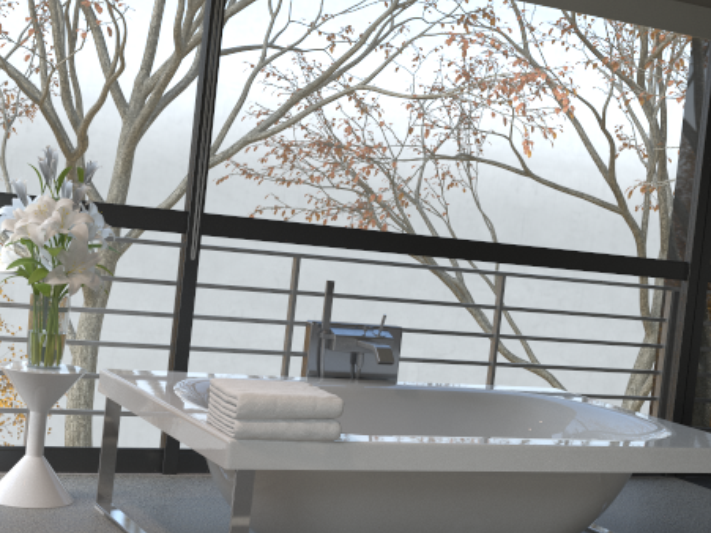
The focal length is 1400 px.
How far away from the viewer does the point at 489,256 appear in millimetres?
6384

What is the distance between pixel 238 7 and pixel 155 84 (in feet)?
4.91

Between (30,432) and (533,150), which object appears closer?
(30,432)

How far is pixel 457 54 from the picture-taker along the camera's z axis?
8.01 m

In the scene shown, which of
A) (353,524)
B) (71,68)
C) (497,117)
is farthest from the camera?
(71,68)

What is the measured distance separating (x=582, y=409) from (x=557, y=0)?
6.62ft

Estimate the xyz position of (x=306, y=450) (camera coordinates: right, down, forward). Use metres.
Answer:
(-0.14, 0.52, 3.96)

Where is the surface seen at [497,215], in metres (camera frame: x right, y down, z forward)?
(0.83, -0.30, 8.12)

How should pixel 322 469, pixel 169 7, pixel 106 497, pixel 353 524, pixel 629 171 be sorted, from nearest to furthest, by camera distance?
1. pixel 322 469
2. pixel 353 524
3. pixel 106 497
4. pixel 169 7
5. pixel 629 171

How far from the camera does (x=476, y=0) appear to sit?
26.9 feet

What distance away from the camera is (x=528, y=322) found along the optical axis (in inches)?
325

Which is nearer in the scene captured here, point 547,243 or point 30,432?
point 30,432

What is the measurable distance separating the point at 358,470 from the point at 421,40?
13.4 ft

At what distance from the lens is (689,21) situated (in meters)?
6.70

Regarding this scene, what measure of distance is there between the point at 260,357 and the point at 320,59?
65.1 inches

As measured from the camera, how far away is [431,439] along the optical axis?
4208 mm

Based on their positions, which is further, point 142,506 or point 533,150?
point 533,150

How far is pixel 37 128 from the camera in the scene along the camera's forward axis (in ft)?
23.0

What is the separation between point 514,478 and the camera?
14.9ft

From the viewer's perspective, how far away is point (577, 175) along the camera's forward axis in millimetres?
8483

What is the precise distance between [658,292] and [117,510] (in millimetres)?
17820

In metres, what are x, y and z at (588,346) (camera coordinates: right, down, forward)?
(1.44, 0.49, 8.53)

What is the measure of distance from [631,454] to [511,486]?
404 millimetres
